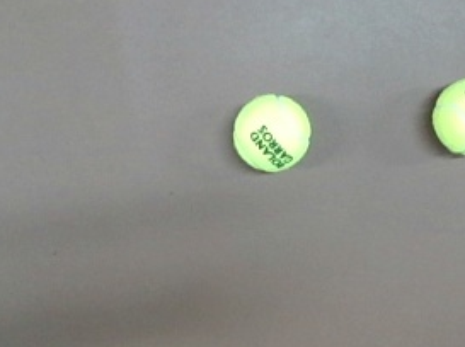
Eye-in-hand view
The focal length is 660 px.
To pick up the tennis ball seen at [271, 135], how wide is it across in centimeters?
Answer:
6.6 cm
